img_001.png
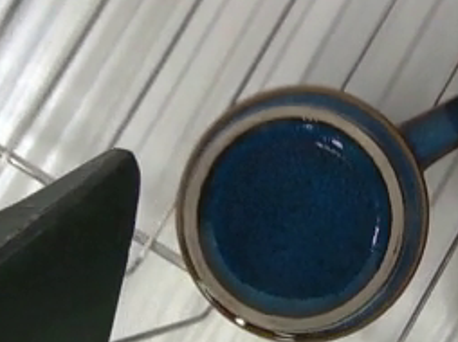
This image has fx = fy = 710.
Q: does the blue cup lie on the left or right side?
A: right
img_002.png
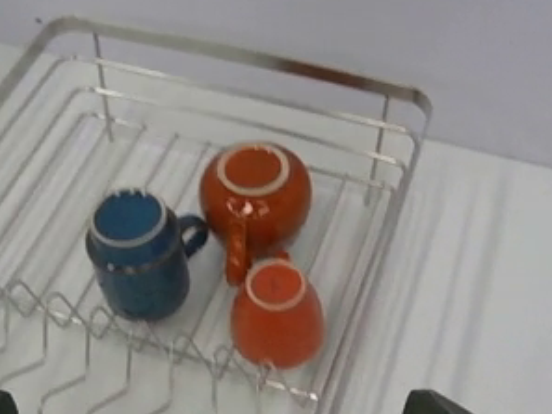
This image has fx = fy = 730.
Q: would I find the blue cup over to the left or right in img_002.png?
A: left
